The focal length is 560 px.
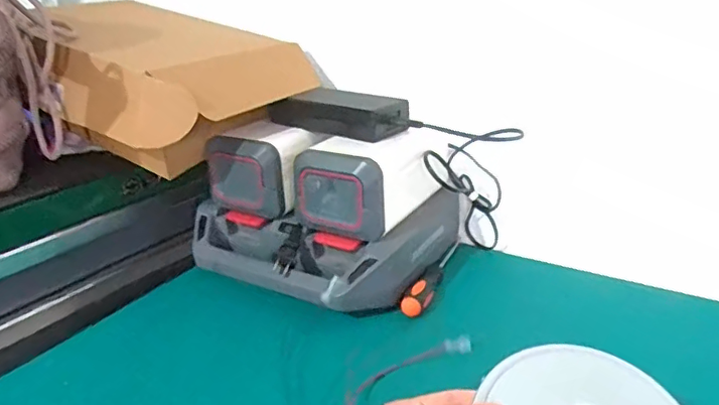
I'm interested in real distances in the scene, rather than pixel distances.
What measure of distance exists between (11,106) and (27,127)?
4.8cm

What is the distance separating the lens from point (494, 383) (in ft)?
1.119

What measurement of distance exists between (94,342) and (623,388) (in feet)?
1.658

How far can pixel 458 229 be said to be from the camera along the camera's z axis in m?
0.766

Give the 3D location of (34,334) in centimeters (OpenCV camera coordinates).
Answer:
(-37.1, 15.1, 64.5)

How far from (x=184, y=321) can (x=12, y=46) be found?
0.339 m

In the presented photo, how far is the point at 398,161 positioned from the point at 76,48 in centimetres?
39.7

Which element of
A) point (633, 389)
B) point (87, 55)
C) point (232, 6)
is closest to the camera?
point (633, 389)

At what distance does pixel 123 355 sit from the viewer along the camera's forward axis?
0.612 meters

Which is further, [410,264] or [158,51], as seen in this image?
[158,51]

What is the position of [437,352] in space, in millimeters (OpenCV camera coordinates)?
(76, 145, 548)

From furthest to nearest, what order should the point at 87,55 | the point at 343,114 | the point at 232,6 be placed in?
1. the point at 232,6
2. the point at 343,114
3. the point at 87,55

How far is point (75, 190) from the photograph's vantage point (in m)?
0.651

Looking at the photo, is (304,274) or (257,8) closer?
(304,274)

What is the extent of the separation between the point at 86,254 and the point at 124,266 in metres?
0.055

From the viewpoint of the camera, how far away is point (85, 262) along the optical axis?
26.96 inches

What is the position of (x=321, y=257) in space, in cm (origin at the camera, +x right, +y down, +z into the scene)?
(-4.4, 6.4, 65.4)

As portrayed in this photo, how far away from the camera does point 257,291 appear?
695 millimetres

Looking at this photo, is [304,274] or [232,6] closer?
[304,274]

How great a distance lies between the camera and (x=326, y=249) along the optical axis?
2.136 ft

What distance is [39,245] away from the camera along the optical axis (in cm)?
63.1

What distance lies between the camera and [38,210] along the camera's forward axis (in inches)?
24.19

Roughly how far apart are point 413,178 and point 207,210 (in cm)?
26.4
